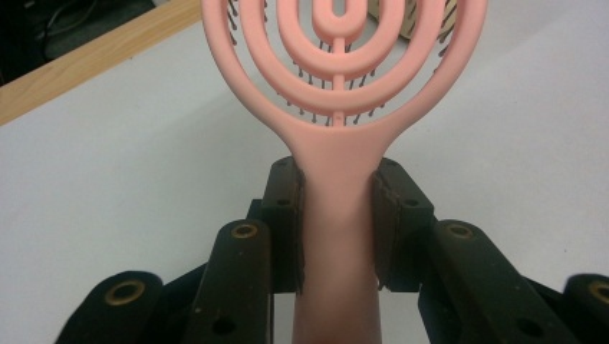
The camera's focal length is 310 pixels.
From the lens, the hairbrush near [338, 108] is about 0.075 m away.
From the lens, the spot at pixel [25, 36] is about 1.308 m away.
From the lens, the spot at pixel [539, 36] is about 0.243 m away.
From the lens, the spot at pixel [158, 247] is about 0.202 m away.
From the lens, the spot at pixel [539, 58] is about 0.233 m away.
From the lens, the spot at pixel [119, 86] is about 0.283 m away.
